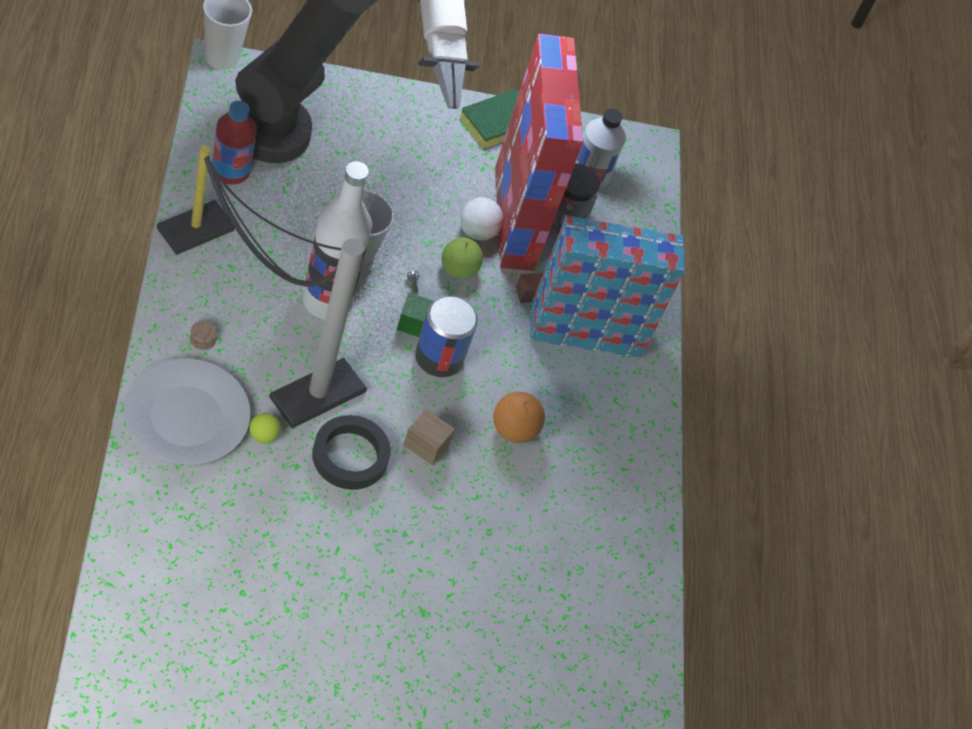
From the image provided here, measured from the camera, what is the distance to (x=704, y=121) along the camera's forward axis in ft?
12.913

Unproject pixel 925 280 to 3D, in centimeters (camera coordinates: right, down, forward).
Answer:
(95.0, -18.1, 380.8)

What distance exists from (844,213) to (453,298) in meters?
1.582

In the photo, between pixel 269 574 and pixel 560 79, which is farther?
pixel 560 79

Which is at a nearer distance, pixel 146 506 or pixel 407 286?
pixel 146 506

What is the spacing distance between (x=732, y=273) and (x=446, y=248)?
1177 millimetres

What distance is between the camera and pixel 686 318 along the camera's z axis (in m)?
3.612

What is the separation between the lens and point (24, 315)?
3287mm

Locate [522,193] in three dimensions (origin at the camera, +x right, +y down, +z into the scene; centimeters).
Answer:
(5.4, -25.4, 261.4)

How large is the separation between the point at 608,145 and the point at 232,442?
786 millimetres

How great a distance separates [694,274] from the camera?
368.2 centimetres

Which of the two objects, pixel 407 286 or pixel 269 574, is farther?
pixel 407 286

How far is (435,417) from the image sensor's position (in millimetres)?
2503

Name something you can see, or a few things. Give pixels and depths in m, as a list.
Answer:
- ball (265, 428): 2.442 m

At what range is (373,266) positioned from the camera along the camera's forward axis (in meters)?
2.687

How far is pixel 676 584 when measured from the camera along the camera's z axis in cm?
248.6

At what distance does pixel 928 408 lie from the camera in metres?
3.613

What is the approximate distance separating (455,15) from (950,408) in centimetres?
161.5
